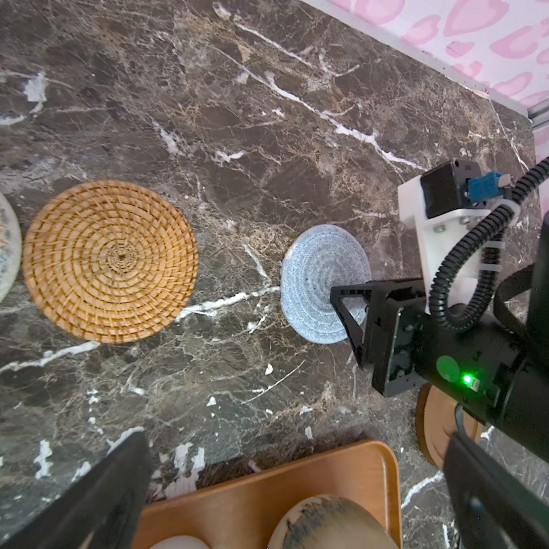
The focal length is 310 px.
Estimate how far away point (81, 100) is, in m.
0.218
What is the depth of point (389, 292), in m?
0.210
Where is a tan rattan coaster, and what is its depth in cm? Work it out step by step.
Position in the image: (109, 250)
Edge pixels: (90, 339), (129, 183)
Size in the image = √((129 - 90)² + (339 - 183)²) = 161 px
Actual size ≈ 10.6 cm
Distance from the camera = focal length · actual size / size in the image = 310 · 10.6 / 161 = 20.4 cm
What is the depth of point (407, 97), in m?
0.387
